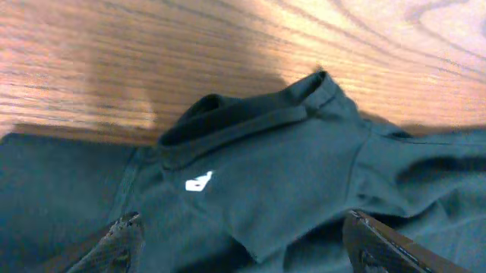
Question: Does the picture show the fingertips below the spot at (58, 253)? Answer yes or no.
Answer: no

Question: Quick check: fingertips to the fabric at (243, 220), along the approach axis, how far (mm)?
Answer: approximately 52 millimetres

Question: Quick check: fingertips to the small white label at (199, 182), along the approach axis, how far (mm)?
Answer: approximately 57 millimetres

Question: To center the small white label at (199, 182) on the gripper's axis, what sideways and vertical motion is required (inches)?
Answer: left by 1.1 inches, then down by 0.9 inches

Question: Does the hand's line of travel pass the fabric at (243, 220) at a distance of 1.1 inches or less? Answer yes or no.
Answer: no

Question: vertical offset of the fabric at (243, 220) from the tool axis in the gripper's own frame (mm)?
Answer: down by 50 millimetres

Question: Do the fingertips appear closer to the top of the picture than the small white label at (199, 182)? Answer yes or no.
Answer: no

